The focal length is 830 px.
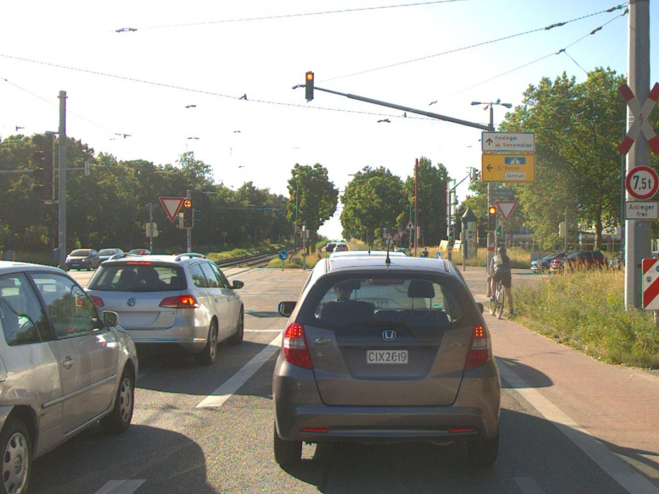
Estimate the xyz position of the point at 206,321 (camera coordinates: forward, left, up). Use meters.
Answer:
(11.44, 1.66, -0.97)

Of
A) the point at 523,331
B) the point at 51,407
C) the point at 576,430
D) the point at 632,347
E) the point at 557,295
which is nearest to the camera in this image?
the point at 51,407

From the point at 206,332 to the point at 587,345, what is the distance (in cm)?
638

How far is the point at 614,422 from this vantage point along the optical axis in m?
7.69

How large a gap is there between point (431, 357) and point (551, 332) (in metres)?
11.3

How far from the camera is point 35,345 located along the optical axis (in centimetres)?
546

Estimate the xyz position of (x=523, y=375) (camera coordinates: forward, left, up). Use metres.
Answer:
(10.85, -2.57, -1.62)

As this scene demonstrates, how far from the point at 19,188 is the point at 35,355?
78.4 m

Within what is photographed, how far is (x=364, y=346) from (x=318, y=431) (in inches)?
25.1

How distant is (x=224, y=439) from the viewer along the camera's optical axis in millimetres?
7044

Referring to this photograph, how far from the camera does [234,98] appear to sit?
21.4m

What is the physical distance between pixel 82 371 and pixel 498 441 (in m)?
3.00

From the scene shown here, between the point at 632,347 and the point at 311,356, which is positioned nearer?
the point at 311,356

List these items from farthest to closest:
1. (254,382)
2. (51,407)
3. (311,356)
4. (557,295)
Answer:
1. (557,295)
2. (254,382)
3. (311,356)
4. (51,407)

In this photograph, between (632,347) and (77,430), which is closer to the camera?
(77,430)

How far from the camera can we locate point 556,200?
74074mm

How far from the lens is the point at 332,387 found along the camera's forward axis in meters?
5.68

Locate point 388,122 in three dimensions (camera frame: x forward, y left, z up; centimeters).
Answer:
(2663, -187, 381)

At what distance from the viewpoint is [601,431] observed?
731 centimetres

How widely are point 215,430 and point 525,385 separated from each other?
14.0 feet

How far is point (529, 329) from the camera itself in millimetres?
17482

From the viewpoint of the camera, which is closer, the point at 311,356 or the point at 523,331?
the point at 311,356

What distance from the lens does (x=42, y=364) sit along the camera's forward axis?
5372 millimetres
